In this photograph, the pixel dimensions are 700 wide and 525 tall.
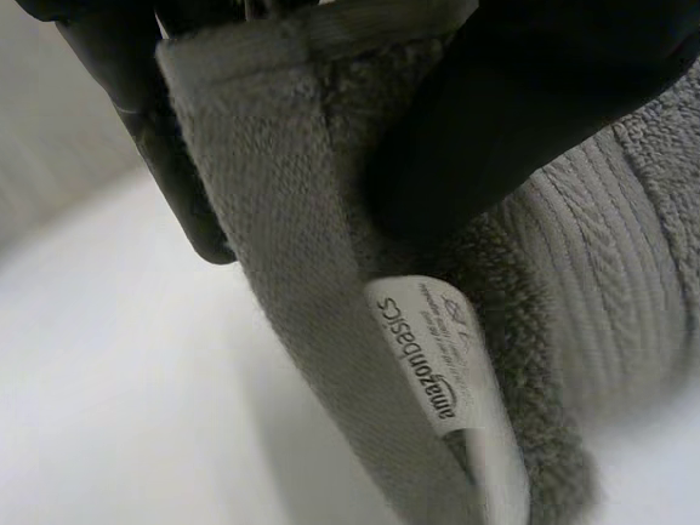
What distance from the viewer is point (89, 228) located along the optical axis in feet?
1.845

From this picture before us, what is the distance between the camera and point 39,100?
0.539 metres

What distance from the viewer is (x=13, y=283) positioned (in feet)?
1.763

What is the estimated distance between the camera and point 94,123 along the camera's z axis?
0.572 metres

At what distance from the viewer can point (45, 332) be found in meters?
0.424

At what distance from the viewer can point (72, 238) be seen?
0.563 metres

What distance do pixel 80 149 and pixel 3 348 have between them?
262 millimetres

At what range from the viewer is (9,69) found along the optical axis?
51.6 centimetres

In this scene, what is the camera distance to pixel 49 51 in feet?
1.713

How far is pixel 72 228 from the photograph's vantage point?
0.588 metres

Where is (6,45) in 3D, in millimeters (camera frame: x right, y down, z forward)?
(-370, -234, 505)

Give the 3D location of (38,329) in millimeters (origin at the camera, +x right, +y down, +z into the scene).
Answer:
(-286, 61, 434)

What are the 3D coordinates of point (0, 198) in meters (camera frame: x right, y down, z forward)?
(-0.422, -0.078, 0.569)
